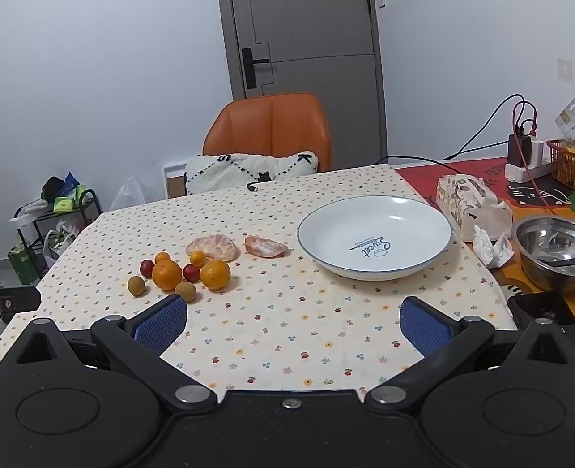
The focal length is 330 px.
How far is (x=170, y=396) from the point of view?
5.6 cm

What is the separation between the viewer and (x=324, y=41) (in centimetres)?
166.4

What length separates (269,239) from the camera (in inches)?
20.58

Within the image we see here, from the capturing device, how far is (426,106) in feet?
4.486

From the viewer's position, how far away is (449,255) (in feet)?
1.331

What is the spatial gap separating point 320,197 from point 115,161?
5.538 ft

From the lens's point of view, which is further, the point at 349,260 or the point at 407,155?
the point at 407,155

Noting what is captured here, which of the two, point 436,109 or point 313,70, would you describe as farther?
point 313,70

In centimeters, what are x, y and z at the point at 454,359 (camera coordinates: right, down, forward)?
(3.9, 3.0, 6.8)

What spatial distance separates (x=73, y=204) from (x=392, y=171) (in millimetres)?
1826

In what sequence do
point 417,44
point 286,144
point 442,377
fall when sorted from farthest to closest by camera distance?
point 417,44
point 286,144
point 442,377

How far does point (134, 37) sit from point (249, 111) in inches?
41.69

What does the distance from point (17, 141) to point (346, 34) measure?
7.374 ft

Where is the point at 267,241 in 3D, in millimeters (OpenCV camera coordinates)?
(-28, 11, 478)

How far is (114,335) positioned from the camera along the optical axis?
0.077m

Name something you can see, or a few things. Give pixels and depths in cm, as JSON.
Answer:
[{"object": "empty white plate", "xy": [375, 237], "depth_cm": 46.9}, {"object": "steel bowl", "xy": [561, 251], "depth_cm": 33.3}]

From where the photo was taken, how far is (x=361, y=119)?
74.67 inches

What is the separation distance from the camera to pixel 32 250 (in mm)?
1812
